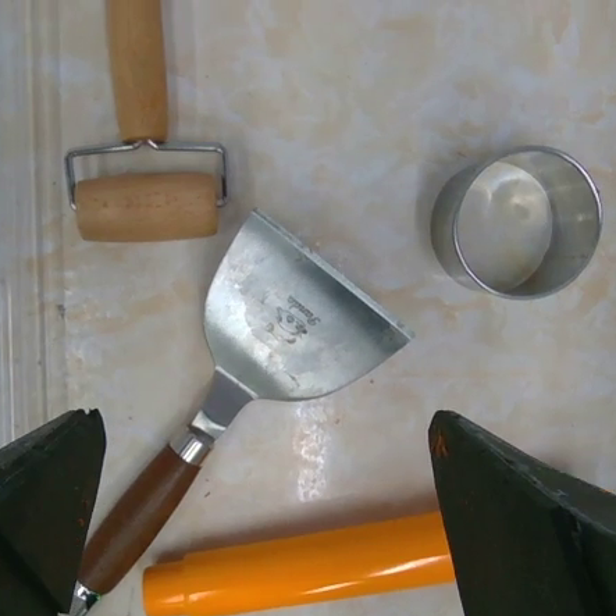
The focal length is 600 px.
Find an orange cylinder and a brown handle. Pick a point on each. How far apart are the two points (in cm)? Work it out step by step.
Orange cylinder: at (299, 566), depth ≈ 29.0 cm
Brown handle: at (146, 511), depth ≈ 28.7 cm
Gap across the image ≈ 7.8 cm
Depth gap = 29.0 − 28.7 = 0.3 cm
Straight-line distance = √(gap across the image² + depth gap²) = √(7.8² + 0.3²) = 7.8 cm
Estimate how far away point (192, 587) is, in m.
0.29
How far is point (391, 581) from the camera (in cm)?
29.1
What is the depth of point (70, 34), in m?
0.27
